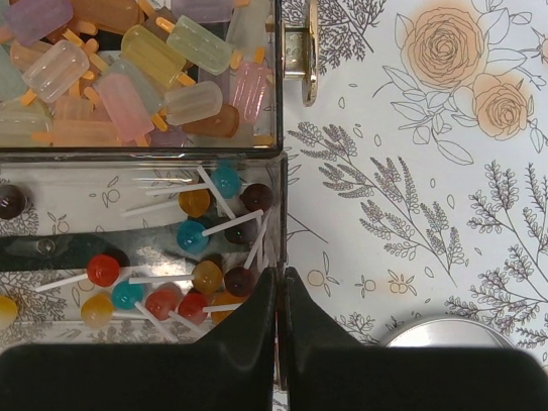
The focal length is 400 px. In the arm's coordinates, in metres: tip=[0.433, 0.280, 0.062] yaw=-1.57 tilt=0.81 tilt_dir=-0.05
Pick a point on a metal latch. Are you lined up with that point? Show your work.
Metal latch: pixel (301, 38)
Spot straight below the gripper: (278, 263)
Gap right in the picture ≈ 0.009 m
Gap up in the picture ≈ 0.096 m
Picture right, in the arm's axes = (cos(yaw), sin(yaw)) = (cos(-1.57), sin(-1.57)) = (0.001, -1.000)
Picture up, in the arm's axes = (-sin(yaw), cos(yaw)) = (1.000, 0.001)
Move = gap right × picture right + gap up × picture up = 0.009 × (0.001, -1.000) + 0.096 × (1.000, 0.001) = (0.096, -0.009) m
Goal = tip + move = (0.433, 0.280) + (0.096, -0.009) = (0.529, 0.271) m
Length of the move = √(0.096² + (-0.009)²) = 0.096 m
Lined up (within 0.02 m)? 0.096 ≥ 0.02, so no
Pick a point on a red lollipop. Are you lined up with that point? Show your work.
Red lollipop: pixel (104, 269)
Spot straight below the gripper: (278, 263)
Gap right in the picture ≈ -0.080 m
Gap up in the picture ≈ -0.003 m
Picture right, in the arm's axes = (cos(yaw), sin(yaw)) = (cos(-1.57), sin(-1.57)) = (0.001, -1.000)
Picture up, in the arm's axes = (-sin(yaw), cos(yaw)) = (1.000, 0.001)
Move = gap right × picture right + gap up × picture up = -0.080 × (0.001, -1.000) + (-0.003) × (1.000, 0.001) = (-0.003, 0.080) m
Goal = tip + move = (0.433, 0.280) + (-0.003, 0.080) = (0.430, 0.360) m
Length of the move = √((-0.003)² + 0.080²) = 0.080 m
Lined up (within 0.02 m)? 0.080 ≥ 0.02, so no
